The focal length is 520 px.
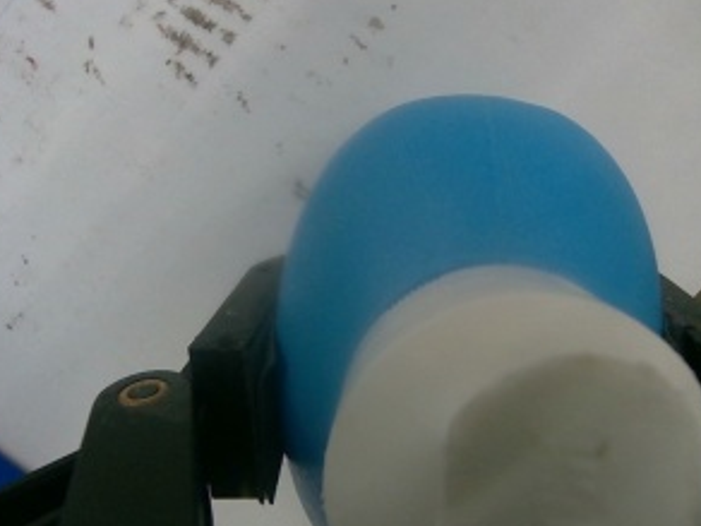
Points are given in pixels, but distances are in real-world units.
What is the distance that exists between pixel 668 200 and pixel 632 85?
52 millimetres

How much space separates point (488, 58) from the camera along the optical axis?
210 millimetres

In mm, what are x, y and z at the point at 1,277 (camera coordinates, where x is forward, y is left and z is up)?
(241, 152, -6)

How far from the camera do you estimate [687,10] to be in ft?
0.66

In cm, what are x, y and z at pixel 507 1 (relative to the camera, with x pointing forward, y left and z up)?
(20.5, -6.4, 10.7)

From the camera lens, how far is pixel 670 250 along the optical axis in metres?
0.22

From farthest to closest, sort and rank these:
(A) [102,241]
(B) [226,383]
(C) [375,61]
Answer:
(A) [102,241], (C) [375,61], (B) [226,383]

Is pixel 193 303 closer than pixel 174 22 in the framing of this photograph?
No

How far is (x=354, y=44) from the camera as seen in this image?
21.2cm

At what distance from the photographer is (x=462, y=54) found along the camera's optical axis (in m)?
0.21

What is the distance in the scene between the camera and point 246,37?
0.704ft

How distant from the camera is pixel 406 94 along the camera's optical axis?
8.45 inches

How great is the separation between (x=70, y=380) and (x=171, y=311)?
58 millimetres

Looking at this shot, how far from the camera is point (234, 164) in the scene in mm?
225

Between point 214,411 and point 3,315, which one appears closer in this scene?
point 214,411

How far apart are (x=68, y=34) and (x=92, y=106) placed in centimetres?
2.9

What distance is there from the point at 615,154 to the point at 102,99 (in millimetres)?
217

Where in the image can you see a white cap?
(524, 409)
